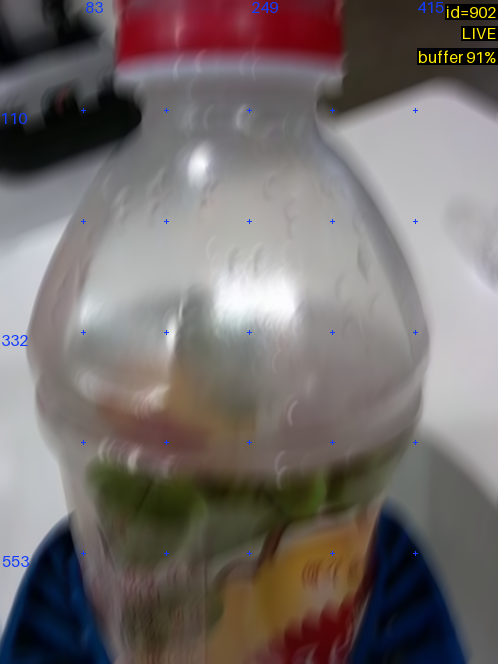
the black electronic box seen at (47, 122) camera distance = 2.0 m
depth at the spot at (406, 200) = 0.7 m
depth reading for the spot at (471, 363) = 0.5 m
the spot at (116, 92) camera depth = 2.1 m
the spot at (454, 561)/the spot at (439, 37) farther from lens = the spot at (439, 37)
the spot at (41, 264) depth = 0.7 m
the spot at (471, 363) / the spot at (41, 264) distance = 0.5 m
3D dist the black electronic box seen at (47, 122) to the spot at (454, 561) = 2.2 m
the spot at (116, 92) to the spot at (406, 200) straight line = 1.7 m
